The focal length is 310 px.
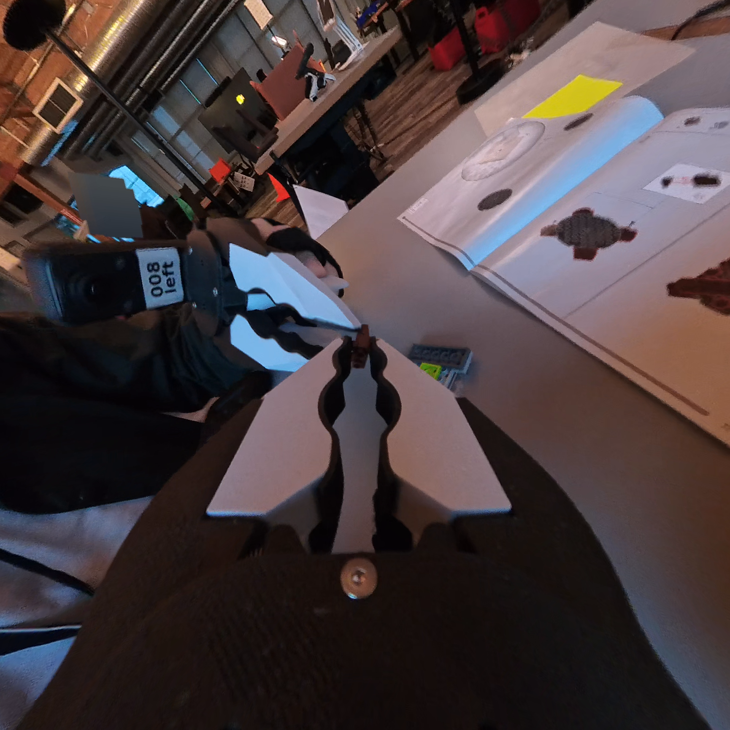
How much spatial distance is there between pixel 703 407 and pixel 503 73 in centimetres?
334.5

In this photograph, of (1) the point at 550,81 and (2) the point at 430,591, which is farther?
(1) the point at 550,81

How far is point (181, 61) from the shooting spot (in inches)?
194.87

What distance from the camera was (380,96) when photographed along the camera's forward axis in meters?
4.724

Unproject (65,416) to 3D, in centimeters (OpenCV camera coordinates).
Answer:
(-28.9, 5.0, 29.6)

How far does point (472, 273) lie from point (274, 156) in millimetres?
1365

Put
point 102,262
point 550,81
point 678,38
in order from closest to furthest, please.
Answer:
point 102,262 < point 678,38 < point 550,81

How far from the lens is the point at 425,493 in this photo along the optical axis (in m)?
0.067

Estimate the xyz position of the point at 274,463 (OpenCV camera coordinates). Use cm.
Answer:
(-2.2, 2.4, 7.4)

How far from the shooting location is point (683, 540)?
0.378 ft

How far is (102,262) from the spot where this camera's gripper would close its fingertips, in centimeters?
15.7

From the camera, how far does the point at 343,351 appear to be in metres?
0.122

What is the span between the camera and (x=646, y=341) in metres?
0.158

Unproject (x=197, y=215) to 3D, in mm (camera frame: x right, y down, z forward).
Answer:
(-2051, -1832, 3751)

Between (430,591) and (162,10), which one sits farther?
(162,10)

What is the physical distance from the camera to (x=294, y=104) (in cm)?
219.0

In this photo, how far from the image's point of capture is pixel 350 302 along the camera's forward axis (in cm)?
36.1

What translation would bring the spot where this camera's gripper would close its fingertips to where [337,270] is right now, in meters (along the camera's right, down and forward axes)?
(-0.022, -0.067, 0.108)

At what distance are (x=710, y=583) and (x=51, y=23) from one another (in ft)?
10.413

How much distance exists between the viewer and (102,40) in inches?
163.67

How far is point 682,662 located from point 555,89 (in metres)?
0.503

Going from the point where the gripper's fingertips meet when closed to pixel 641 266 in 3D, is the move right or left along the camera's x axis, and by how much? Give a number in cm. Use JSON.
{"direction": "right", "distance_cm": 16.5}

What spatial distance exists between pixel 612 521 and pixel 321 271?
0.685ft

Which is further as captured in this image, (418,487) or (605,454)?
(605,454)

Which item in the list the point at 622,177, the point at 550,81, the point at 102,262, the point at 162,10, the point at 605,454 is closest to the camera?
the point at 605,454

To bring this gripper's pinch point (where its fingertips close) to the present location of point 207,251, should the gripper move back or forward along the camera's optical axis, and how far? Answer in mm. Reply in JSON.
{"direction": "forward", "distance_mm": 48}

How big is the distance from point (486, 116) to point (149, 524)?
1.866 ft
